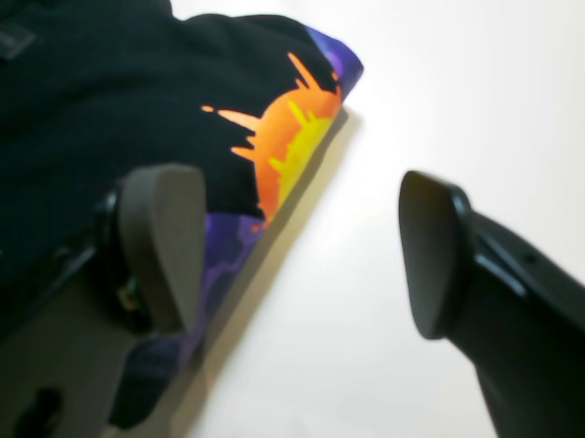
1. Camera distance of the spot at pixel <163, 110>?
That's 19.5 centimeters.
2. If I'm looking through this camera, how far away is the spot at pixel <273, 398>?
It's roughly 19.0 centimeters from the lens.
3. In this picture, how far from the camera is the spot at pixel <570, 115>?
Looks like 26.4 centimeters.
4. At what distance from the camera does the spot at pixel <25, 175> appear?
Estimated at 19.0 centimeters.
